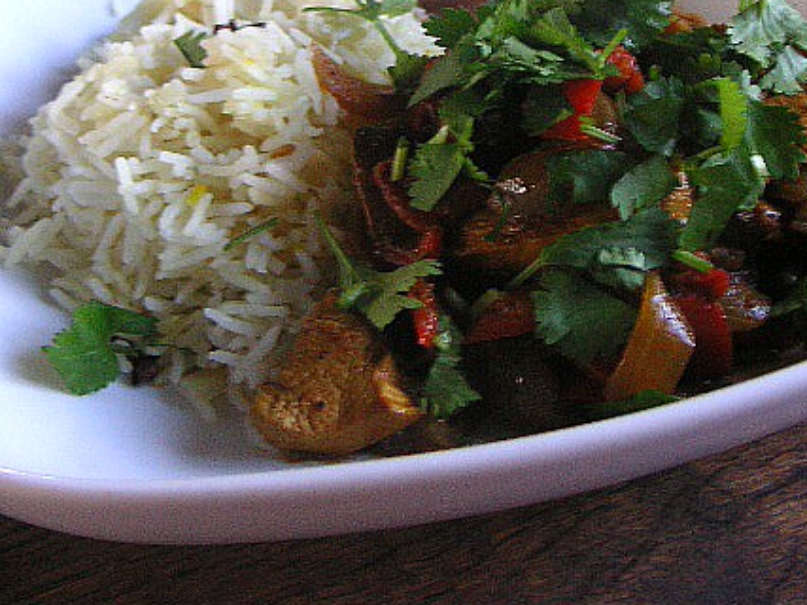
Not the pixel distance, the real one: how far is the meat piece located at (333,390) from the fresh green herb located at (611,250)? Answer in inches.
roughly 2.7 in
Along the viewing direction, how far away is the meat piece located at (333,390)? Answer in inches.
roughly 16.7 in
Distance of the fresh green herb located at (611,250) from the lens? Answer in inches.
roughly 16.9 in
